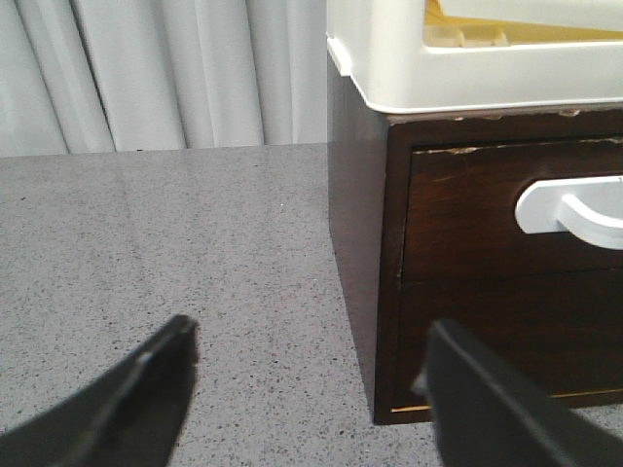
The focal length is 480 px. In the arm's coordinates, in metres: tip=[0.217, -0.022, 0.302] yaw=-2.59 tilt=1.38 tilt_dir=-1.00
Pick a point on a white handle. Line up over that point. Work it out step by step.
White handle: pixel (574, 206)
Where the gripper would land: below the picture
Offset right in the picture ≈ 0.125 m
Offset up in the picture ≈ 0.118 m
Picture right, in the arm's axes = (cos(yaw), sin(yaw)) = (cos(-2.59), sin(-2.59)) = (-0.852, -0.524)
Picture up, in the arm's axes = (-sin(yaw), cos(yaw)) = (0.524, -0.852)
Move = offset right × picture right + offset up × picture up = 0.125 × (-0.852, -0.524) + 0.118 × (0.524, -0.852) = (-0.045, -0.166) m
Target = tip + move = (0.217, -0.022) + (-0.045, -0.166) = (0.172, -0.188) m
Length of the move = √((-0.045)² + (-0.166)²) = 0.172 m
Lined up before the move (within 0.02 m)? 0.172 ≥ 0.02, so no
